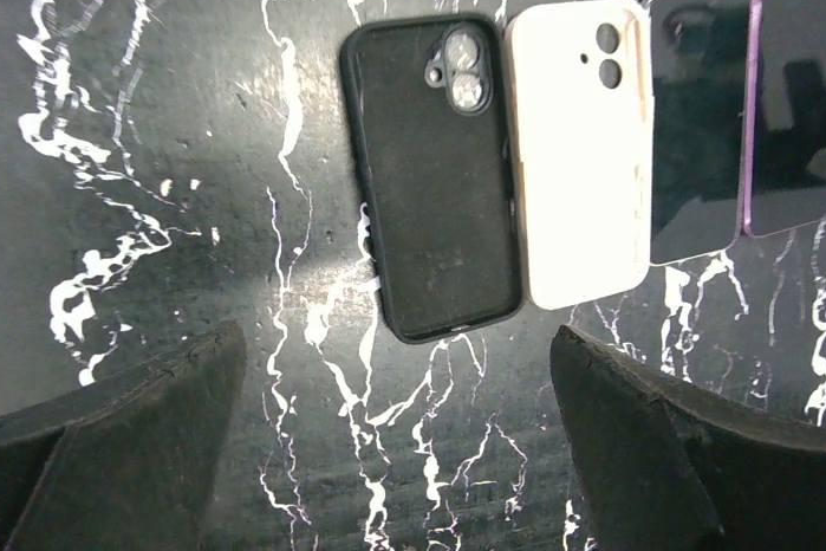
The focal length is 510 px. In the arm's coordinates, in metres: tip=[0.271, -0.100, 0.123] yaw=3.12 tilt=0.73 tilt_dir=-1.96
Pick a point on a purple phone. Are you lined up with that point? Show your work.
Purple phone: pixel (794, 96)
Where the gripper would land if lowered vertically: (332, 267)
Error right in the image ≈ 0.284 m
Error up in the image ≈ 0.090 m
Image right, in the arm's axes = (cos(yaw), sin(yaw)) = (cos(3.12), sin(3.12)) = (-1.000, 0.022)
Image up, in the arm's axes = (-sin(yaw), cos(yaw)) = (-0.022, -1.000)
Move = error right × image right + error up × image up = 0.284 × (-1.000, 0.022) + 0.090 × (-0.022, -1.000) = (-0.286, -0.084) m
New position = tip + move = (0.271, -0.100) + (-0.286, -0.084) = (-0.015, -0.184) m
Distance to move = √((-0.286)² + (-0.084)²) = 0.298 m
Lined up (within 0.02 m)? 0.298 ≥ 0.02, so no
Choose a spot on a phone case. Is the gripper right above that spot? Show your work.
Phone case: pixel (581, 122)
Where the gripper would land if lowered vertically: (332, 267)
Error right in the image ≈ 0.131 m
Error up in the image ≈ 0.070 m
Image right, in the arm's axes = (cos(yaw), sin(yaw)) = (cos(3.12), sin(3.12)) = (-1.000, 0.022)
Image up, in the arm's axes = (-sin(yaw), cos(yaw)) = (-0.022, -1.000)
Move = error right × image right + error up × image up = 0.131 × (-1.000, 0.022) + 0.070 × (-0.022, -1.000) = (-0.133, -0.067) m
New position = tip + move = (0.271, -0.100) + (-0.133, -0.067) = (0.138, -0.167) m
Distance to move = √((-0.133)² + (-0.067)²) = 0.149 m
Lined up (within 0.02 m)? 0.149 ≥ 0.02, so no
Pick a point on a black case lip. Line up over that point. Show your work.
Black case lip: pixel (460, 18)
Where the gripper would land if lowered vertically: (332, 267)
Error right in the image ≈ 0.062 m
Error up in the image ≈ 0.115 m
Image right, in the arm's axes = (cos(yaw), sin(yaw)) = (cos(3.12), sin(3.12)) = (-1.000, 0.022)
Image up, in the arm's axes = (-sin(yaw), cos(yaw)) = (-0.022, -1.000)
Move = error right × image right + error up × image up = 0.062 × (-1.000, 0.022) + 0.115 × (-0.022, -1.000) = (-0.065, -0.114) m
New position = tip + move = (0.271, -0.100) + (-0.065, -0.114) = (0.206, -0.214) m
Distance to move = √((-0.065)² + (-0.114)²) = 0.131 m
Lined up already (within 0.02 m)? 0.131 ≥ 0.02, so no
